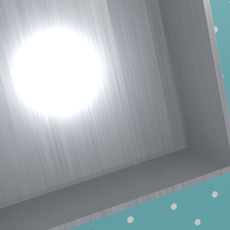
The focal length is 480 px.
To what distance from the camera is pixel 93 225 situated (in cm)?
24.5

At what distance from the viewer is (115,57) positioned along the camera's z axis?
23.5 cm

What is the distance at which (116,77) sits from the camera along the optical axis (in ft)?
0.776

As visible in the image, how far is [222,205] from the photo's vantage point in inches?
10.64

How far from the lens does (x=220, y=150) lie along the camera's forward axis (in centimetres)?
22.1

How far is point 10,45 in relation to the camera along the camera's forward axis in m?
0.217

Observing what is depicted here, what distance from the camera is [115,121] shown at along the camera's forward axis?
23.9cm

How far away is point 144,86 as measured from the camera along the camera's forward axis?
0.794 feet
